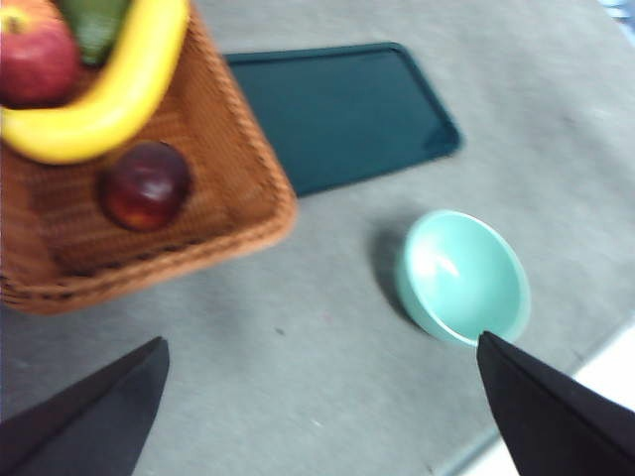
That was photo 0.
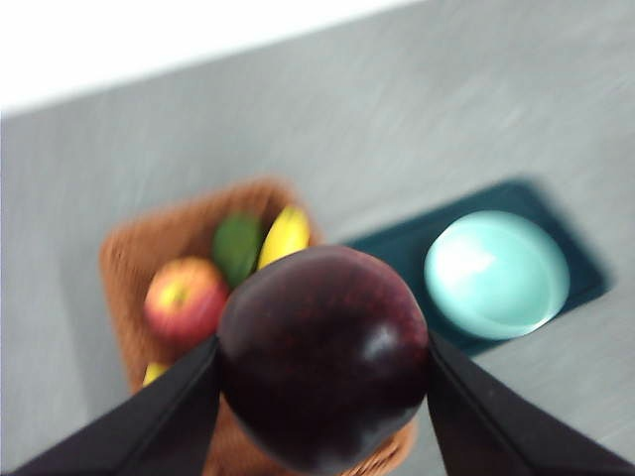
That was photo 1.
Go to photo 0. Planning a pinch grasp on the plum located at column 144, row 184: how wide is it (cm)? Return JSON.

{"result_cm": 6.5}

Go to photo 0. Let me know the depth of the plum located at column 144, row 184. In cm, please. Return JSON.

{"result_cm": 29.4}

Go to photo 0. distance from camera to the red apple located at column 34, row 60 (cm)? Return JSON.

{"result_cm": 29.7}

